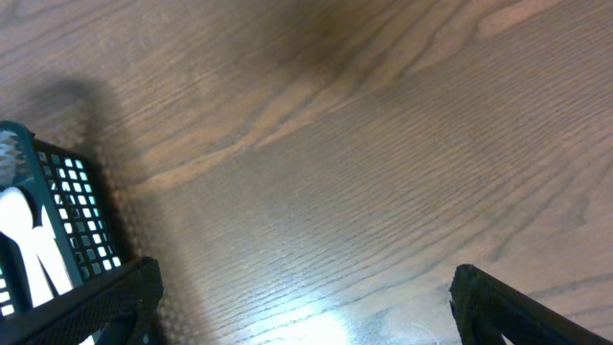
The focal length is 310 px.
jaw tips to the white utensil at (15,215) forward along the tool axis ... 0.181 meters
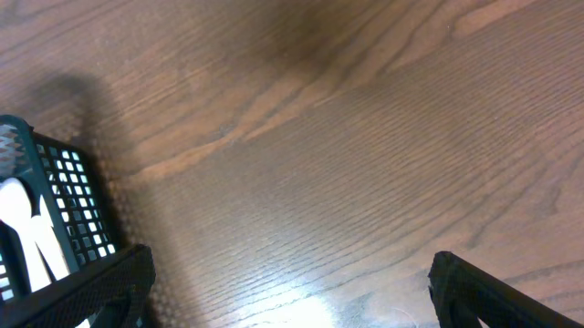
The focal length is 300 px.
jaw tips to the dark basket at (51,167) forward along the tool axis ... 0.151 meters
